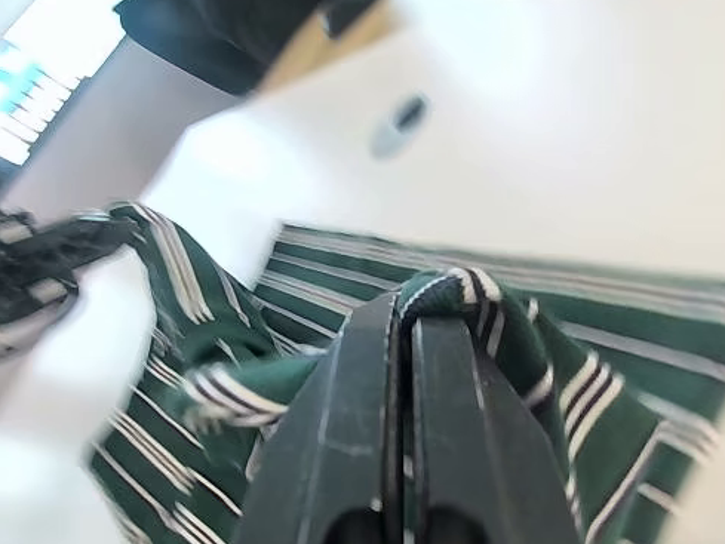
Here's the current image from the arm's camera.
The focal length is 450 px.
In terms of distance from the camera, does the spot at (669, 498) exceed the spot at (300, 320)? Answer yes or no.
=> No
